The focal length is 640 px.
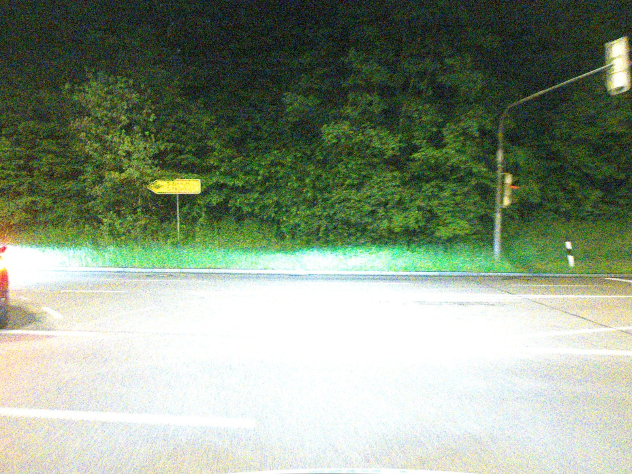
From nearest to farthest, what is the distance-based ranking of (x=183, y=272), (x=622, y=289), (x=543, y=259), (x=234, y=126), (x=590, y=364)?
(x=590, y=364)
(x=622, y=289)
(x=183, y=272)
(x=543, y=259)
(x=234, y=126)

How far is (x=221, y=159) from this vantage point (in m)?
27.0

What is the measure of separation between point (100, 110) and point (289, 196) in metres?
7.49

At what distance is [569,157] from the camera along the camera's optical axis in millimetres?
25454

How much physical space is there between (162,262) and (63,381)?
53.8 ft

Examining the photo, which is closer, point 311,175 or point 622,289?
point 622,289

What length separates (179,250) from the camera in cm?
2365

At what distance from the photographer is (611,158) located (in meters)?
25.9

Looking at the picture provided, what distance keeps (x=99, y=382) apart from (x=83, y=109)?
21.5 meters

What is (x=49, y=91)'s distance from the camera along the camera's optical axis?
1065 inches

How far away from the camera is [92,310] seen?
12.2 m

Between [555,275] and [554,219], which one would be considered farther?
[554,219]

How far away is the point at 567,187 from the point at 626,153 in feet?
9.05

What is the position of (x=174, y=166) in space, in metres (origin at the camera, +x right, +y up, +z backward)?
(-5.73, 2.71, -25.92)

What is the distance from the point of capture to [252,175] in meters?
25.7

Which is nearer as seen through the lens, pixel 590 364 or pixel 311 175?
pixel 590 364

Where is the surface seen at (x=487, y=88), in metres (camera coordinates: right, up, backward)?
(6.43, 5.31, -23.80)

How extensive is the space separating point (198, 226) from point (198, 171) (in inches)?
87.9

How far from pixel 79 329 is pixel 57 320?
3.44 ft

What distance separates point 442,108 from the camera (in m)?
26.2

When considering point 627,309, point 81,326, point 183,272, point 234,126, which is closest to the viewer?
point 81,326

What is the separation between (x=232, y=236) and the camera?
2507 cm

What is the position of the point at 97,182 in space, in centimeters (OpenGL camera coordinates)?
(-830, 197, -2437)
